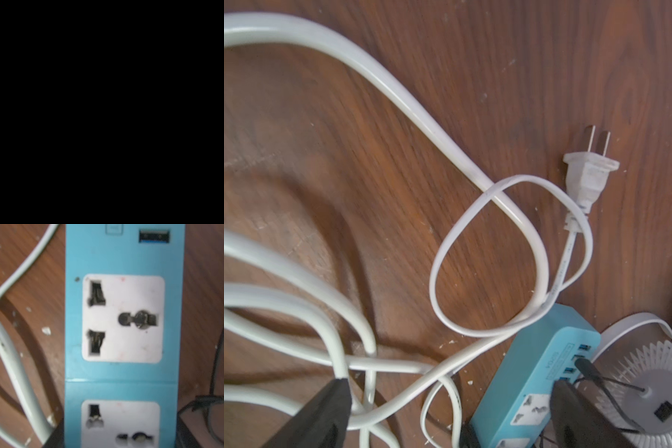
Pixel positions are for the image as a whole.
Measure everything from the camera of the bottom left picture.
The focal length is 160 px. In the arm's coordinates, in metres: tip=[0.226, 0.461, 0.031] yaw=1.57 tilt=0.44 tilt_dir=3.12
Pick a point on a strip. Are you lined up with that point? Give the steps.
Strip: at (124, 259)
Spot straight below the gripper: (117, 417)
Offset right in the picture ≈ 0.001 m
Offset up in the picture ≈ 0.077 m
Picture right, in the arm's axes = (cos(yaw), sin(yaw)) = (cos(1.57), sin(1.57)) = (0.001, 1.000)
Picture up, in the arm's axes = (-sin(yaw), cos(yaw)) = (-1.000, 0.001)
Move = offset right × picture right + offset up × picture up = 0.001 × (0.001, 1.000) + 0.077 × (-1.000, 0.001) = (-0.077, 0.001) m
New position = tip + move = (0.226, 0.461) + (-0.077, 0.001) = (0.149, 0.462) m
Length of the move = √((-0.077)² + 0.001²) = 0.077 m
Lined up (within 0.02 m)? 0.077 ≥ 0.02, so no
